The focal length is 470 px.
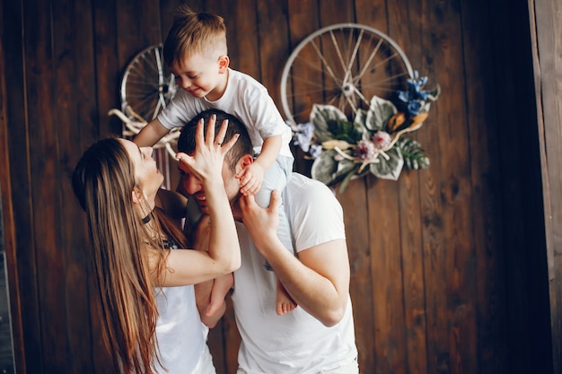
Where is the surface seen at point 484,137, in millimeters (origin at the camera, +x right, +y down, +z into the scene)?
(1069, -260, 2473)

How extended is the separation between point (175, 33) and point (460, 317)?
2055 mm

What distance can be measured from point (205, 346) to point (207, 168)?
2.22ft

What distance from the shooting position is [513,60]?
2.44 meters

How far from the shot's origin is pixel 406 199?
2.46 metres

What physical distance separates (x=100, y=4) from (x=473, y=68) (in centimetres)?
198

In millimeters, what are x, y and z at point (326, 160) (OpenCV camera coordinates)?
(227, -130, 2352)

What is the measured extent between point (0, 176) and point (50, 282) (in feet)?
2.00

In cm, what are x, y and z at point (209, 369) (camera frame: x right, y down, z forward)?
(-23, 59, 153)

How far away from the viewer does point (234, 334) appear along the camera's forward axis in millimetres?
2508

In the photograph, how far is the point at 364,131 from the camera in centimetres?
234

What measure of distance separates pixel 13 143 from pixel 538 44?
272 centimetres

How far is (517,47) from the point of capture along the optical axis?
2.41 metres

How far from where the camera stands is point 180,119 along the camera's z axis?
157 cm

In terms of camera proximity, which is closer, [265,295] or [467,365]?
[265,295]

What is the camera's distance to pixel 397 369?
8.30 feet

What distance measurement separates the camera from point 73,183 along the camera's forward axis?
4.36ft

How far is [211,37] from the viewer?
1.40m

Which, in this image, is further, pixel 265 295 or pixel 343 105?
pixel 343 105

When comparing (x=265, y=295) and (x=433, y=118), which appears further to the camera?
(x=433, y=118)

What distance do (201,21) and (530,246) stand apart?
79.9 inches
